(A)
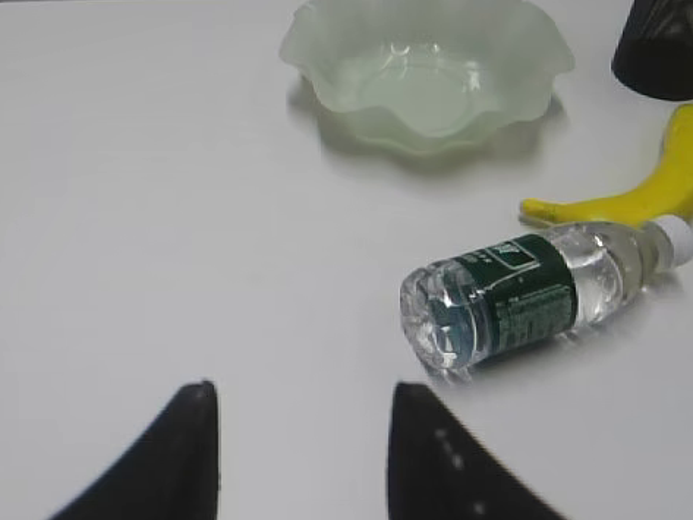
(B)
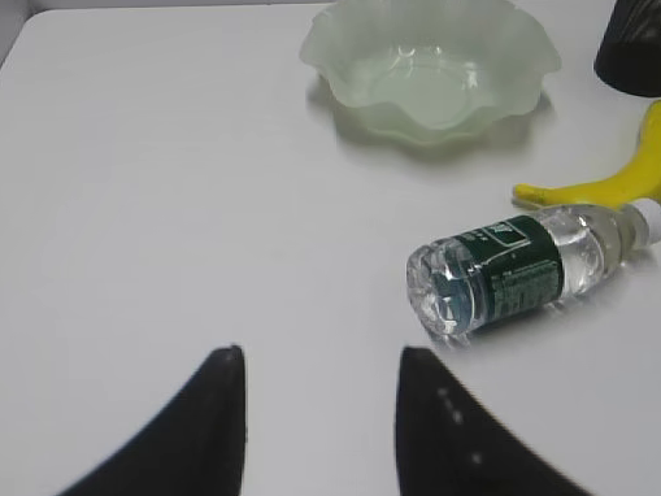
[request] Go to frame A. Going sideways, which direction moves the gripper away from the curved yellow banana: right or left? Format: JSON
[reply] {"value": "left"}
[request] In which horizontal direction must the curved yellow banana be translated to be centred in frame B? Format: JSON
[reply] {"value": "left"}
